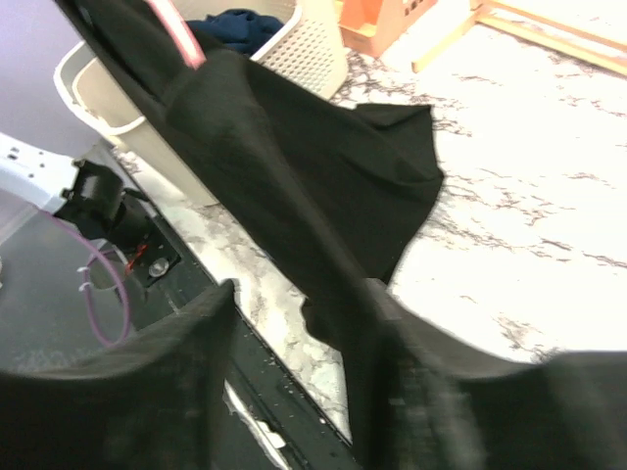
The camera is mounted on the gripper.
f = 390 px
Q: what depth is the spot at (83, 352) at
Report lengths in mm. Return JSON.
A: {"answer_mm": 550}
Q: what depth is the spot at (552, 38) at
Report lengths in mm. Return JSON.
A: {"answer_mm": 532}
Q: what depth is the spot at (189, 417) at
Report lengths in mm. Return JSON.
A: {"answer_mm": 84}
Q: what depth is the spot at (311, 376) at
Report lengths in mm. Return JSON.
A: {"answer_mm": 438}
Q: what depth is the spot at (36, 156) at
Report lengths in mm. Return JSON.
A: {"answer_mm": 468}
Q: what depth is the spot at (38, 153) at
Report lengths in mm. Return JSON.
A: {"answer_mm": 472}
